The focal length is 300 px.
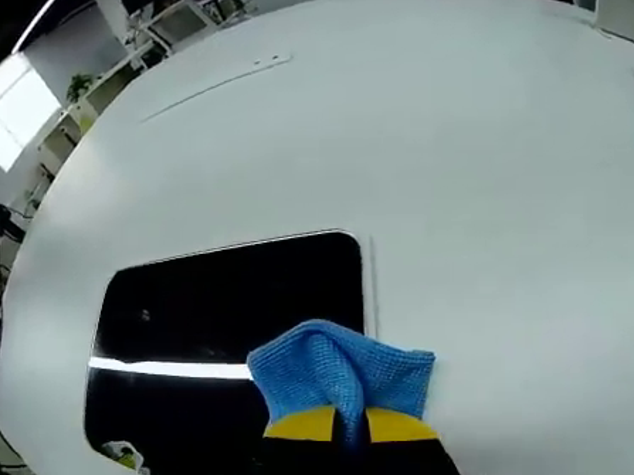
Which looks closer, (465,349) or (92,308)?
(465,349)

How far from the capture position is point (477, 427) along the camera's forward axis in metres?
0.10

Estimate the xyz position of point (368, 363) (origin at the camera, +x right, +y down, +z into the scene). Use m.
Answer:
(0.018, 0.046, 0.100)

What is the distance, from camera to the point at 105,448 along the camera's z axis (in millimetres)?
136

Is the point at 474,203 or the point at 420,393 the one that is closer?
the point at 420,393

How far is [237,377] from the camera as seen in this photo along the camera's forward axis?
0.467 feet

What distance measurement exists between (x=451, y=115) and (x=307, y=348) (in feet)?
0.72

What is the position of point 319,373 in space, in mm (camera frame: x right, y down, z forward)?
(1, 50, 102)

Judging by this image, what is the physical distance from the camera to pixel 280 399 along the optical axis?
0.349 ft

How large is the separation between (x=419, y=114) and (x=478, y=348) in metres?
0.19

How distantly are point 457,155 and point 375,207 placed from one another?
0.252ft

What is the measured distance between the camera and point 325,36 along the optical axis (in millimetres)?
422

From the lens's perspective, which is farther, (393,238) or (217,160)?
(217,160)

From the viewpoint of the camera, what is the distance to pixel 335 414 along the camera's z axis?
0.09m

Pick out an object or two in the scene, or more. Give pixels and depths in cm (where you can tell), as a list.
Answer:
- mirror [219, 321]
- bunched blue cleaning cloth [342, 369]: 9.8 cm
- white table [502, 186]: 16.8 cm

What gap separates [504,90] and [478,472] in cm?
31.5

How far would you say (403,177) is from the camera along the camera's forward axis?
0.633 ft

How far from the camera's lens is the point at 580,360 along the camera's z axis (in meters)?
0.10
